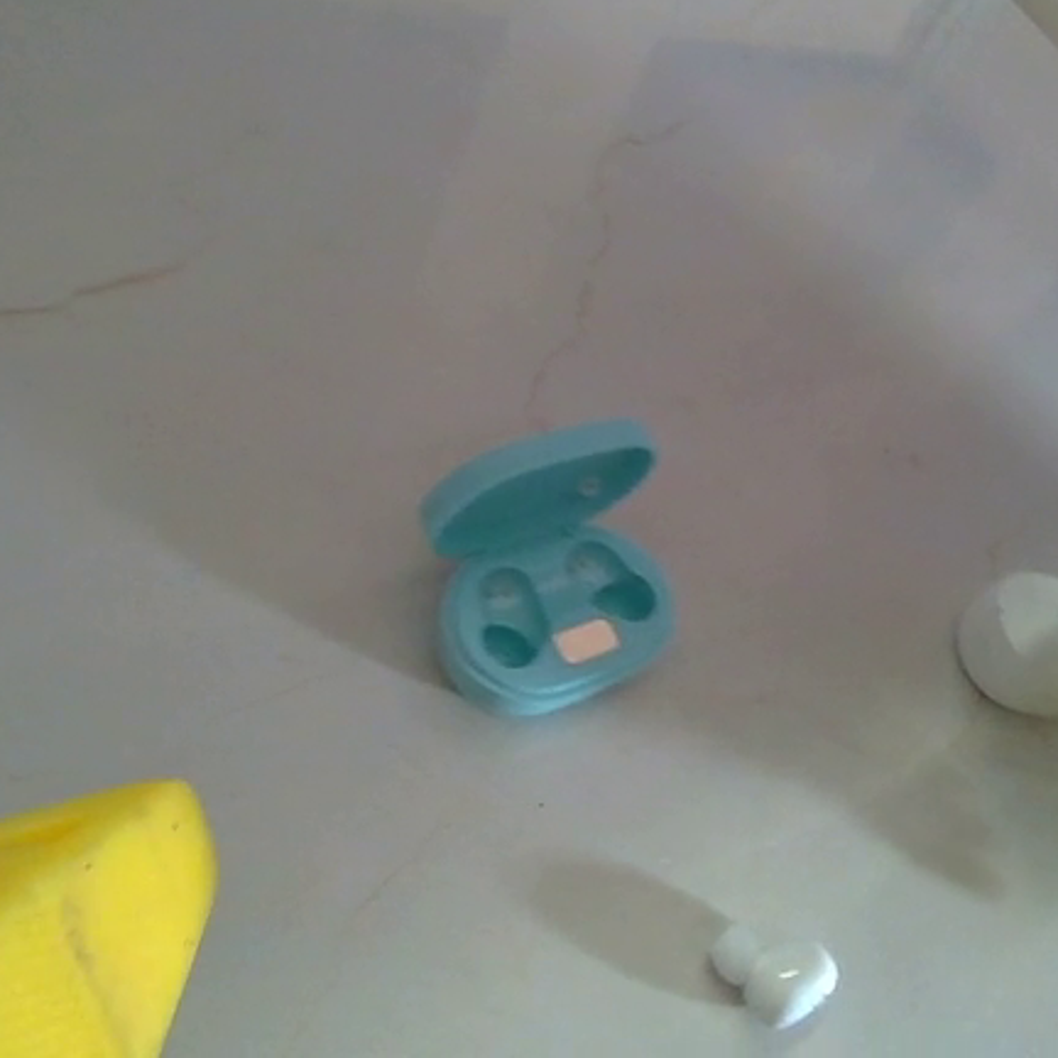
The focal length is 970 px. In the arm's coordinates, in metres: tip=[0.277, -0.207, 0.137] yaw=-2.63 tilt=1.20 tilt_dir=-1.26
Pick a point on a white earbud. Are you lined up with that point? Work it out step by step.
White earbud: pixel (775, 978)
Where the gripper would land if lowered straight down: (404, 1043)
Offset right in the picture ≈ 0.074 m
Offset up in the picture ≈ 0.016 m
Picture right, in the arm's axes = (cos(yaw), sin(yaw)) = (cos(-2.63), sin(-2.63)) = (-0.872, -0.490)
Picture up, in the arm's axes = (-sin(yaw), cos(yaw)) = (0.490, -0.872)
Move = offset right × picture right + offset up × picture up = 0.074 × (-0.872, -0.490) + 0.016 × (0.490, -0.872) = (-0.057, -0.050) m
Goal = tip + move = (0.277, -0.207) + (-0.057, -0.050) = (0.220, -0.257) m
Length of the move = √((-0.057)² + (-0.050)²) = 0.076 m
Lined up (within 0.02 m)? 0.076 ≥ 0.02, so no
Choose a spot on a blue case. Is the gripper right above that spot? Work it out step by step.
Blue case: pixel (549, 581)
Where the gripper would land if lowered straight down: (404, 1043)
Offset right in the picture ≈ 0.014 m
Offset up in the picture ≈ 0.094 m
Picture right, in the arm's axes = (cos(yaw), sin(yaw)) = (cos(-2.63), sin(-2.63)) = (-0.872, -0.490)
Picture up, in the arm's axes = (-sin(yaw), cos(yaw)) = (0.490, -0.872)
Move = offset right × picture right + offset up × picture up = 0.014 × (-0.872, -0.490) + 0.094 × (0.490, -0.872) = (0.034, -0.089) m
Goal = tip + move = (0.277, -0.207) + (0.034, -0.089) = (0.311, -0.296) m
Length of the move = √(0.034² + (-0.089)²) = 0.095 m
Lined up (within 0.02 m)? 0.095 ≥ 0.02, so no
